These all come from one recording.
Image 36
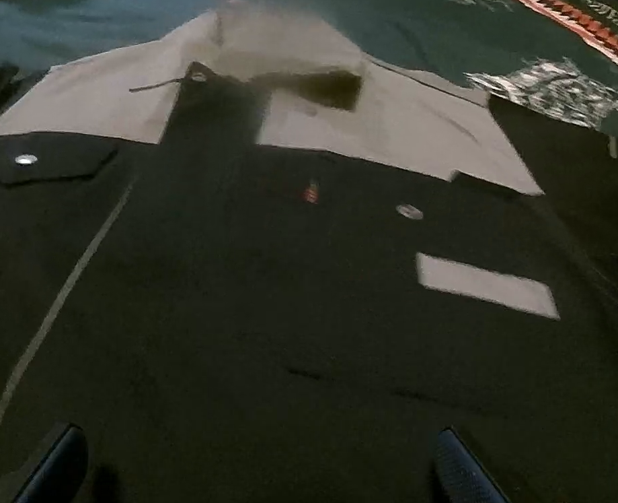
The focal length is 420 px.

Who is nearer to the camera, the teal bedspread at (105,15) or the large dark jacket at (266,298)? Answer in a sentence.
Comparing the teal bedspread at (105,15) with the large dark jacket at (266,298), the nearer to the camera is the large dark jacket.
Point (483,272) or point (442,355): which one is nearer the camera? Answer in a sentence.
The nearer to the camera, of point (483,272) and point (442,355), is point (442,355).
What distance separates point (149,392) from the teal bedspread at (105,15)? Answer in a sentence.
As the crow flies, point (149,392) to the teal bedspread at (105,15) is 49.2 centimeters.
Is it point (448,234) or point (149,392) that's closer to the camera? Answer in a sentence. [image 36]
In the depth comparison of point (448,234) and point (149,392), the closer one is point (149,392).
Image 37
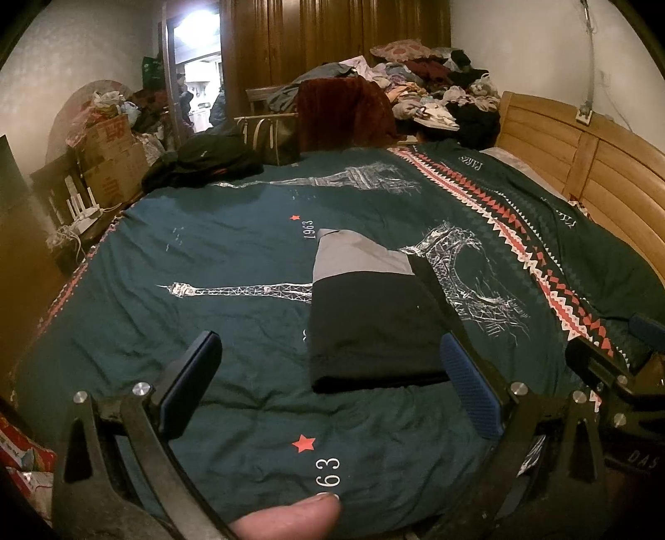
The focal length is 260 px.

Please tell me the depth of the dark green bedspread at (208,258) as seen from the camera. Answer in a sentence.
Along the camera's viewing axis, the dark green bedspread at (208,258) is 55.9 centimeters out.
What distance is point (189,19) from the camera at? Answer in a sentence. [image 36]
Relative to the camera, point (189,19) sits at a depth of 38.0 centimeters.
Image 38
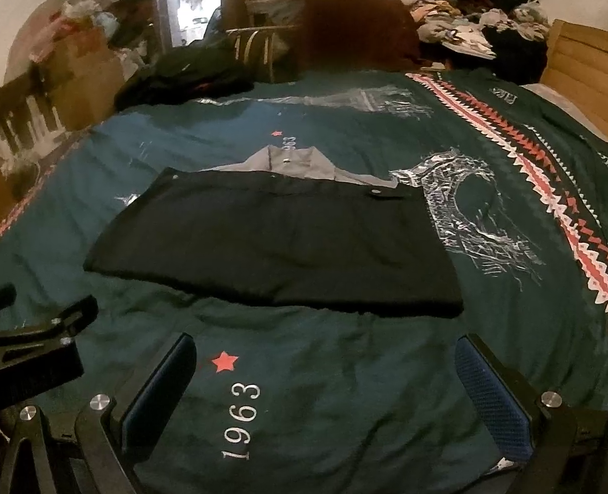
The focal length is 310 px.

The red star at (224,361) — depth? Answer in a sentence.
Measured from the camera, the red star at (224,361) is 30.8 centimeters away.
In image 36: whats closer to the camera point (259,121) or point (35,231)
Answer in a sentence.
Of point (259,121) and point (35,231), nearest the camera position is point (35,231).
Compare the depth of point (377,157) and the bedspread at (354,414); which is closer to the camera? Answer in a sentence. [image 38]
Depth-wise, of point (377,157) and the bedspread at (354,414), the nearer is the bedspread at (354,414).
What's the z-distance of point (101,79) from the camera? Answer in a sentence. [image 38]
The camera is separated from point (101,79) by 132.5 centimeters.
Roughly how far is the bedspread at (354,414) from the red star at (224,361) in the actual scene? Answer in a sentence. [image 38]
The real-world distance between the bedspread at (354,414) and the red star at (224,361) is approximately 14.6 centimeters.
